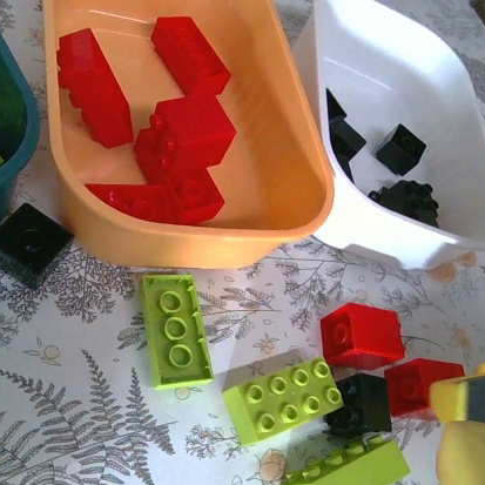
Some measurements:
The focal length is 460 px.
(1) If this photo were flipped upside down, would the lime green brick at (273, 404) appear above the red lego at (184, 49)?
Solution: yes
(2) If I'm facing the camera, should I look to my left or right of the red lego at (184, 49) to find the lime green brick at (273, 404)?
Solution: left
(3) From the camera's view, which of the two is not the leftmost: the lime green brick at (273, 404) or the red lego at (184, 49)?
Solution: the lime green brick
